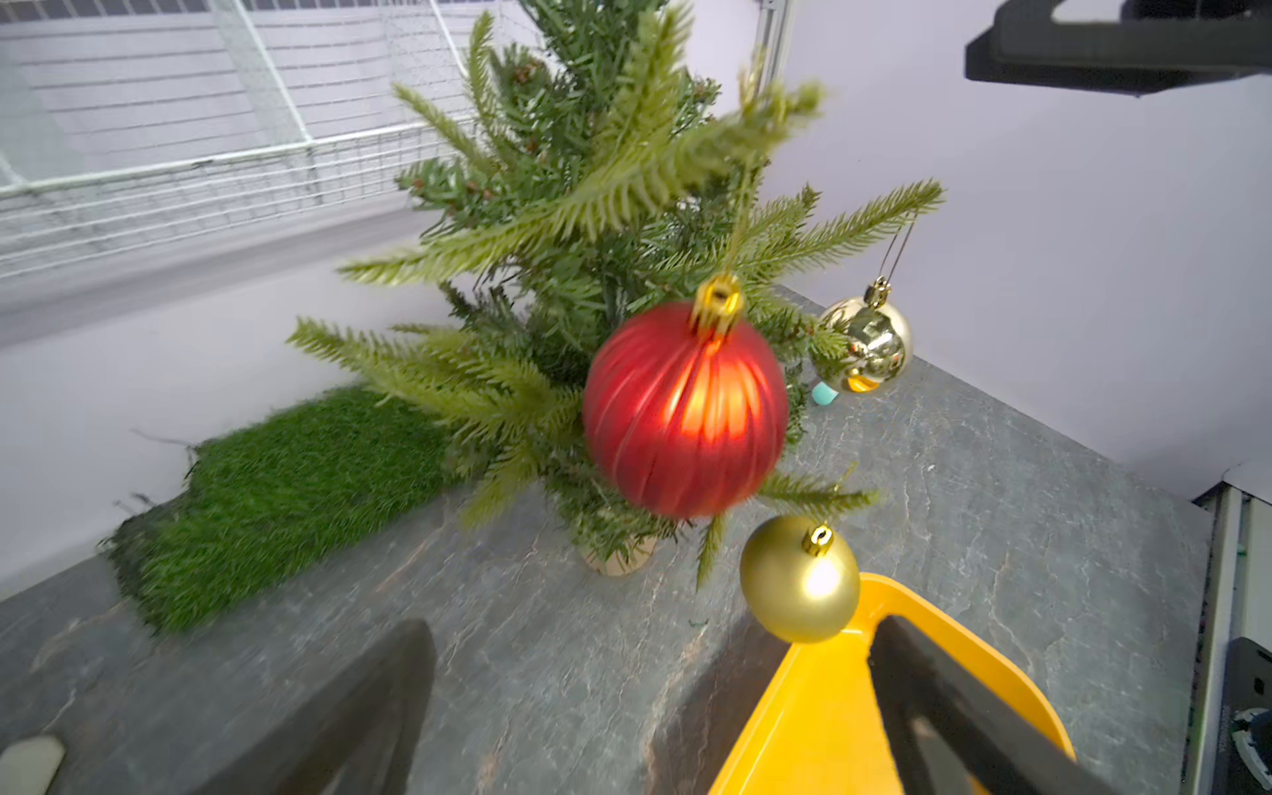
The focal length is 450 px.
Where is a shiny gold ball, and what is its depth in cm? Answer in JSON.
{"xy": [801, 578], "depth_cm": 19.2}
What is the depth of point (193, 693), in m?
0.329
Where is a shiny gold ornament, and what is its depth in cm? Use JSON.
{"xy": [876, 326], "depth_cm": 26.3}
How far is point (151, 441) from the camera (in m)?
0.413
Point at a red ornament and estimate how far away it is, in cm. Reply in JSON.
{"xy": [686, 409], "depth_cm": 9.2}
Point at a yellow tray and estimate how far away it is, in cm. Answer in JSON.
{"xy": [810, 746], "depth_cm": 32.5}
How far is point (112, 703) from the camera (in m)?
0.323
